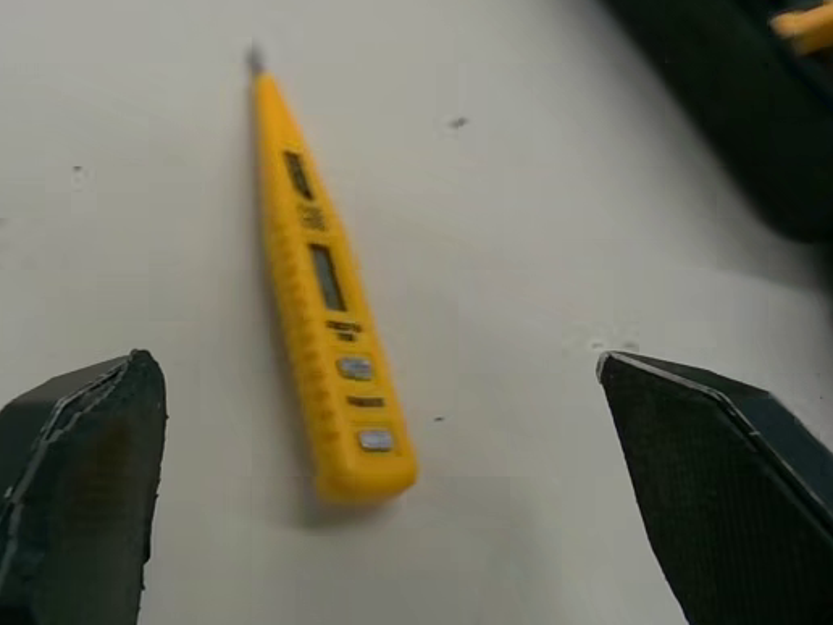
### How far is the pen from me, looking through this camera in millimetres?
Close to 119 millimeters.

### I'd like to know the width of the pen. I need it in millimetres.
18 millimeters or so.

